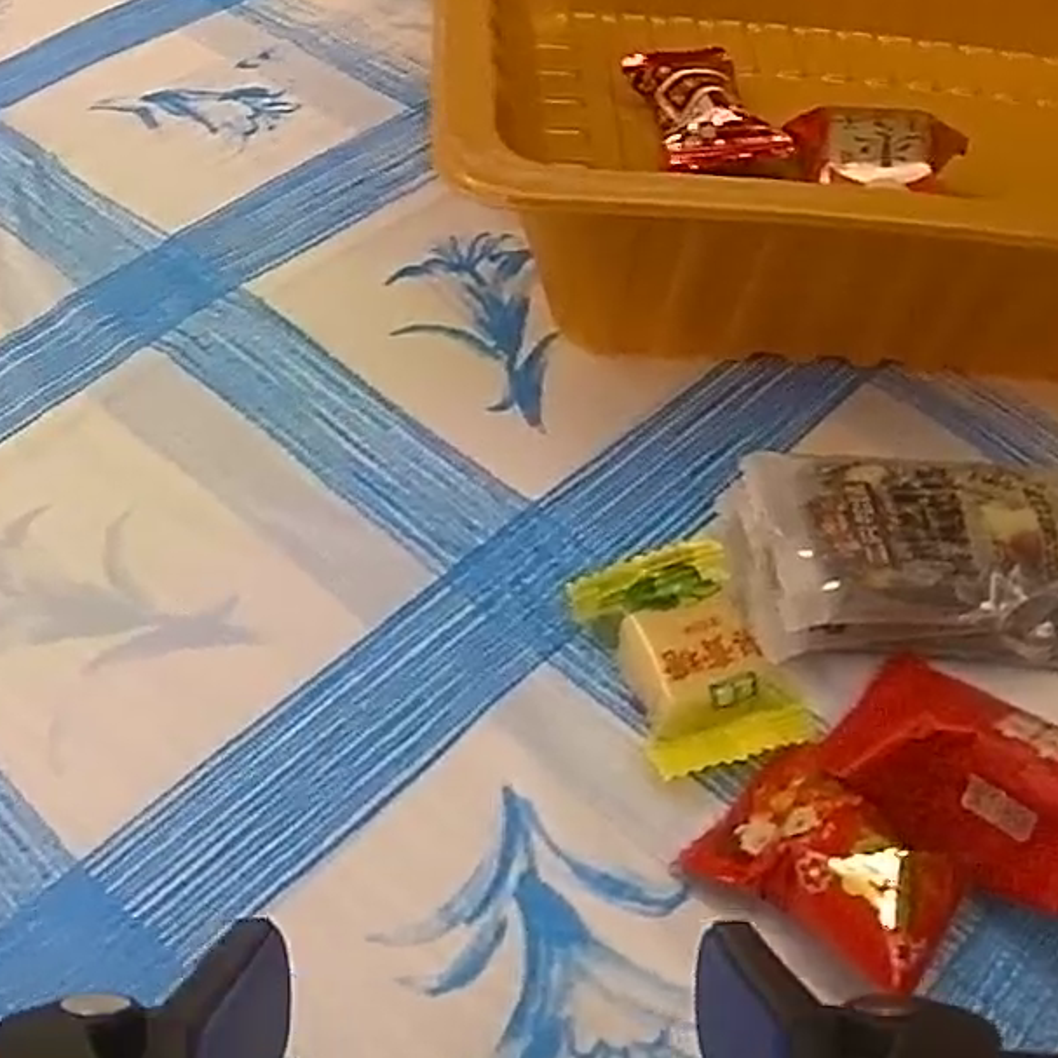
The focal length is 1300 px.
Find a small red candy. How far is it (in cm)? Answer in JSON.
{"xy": [807, 846], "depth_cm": 20.3}
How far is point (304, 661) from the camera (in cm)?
23.8
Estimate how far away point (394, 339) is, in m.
0.289
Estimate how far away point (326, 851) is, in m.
0.217
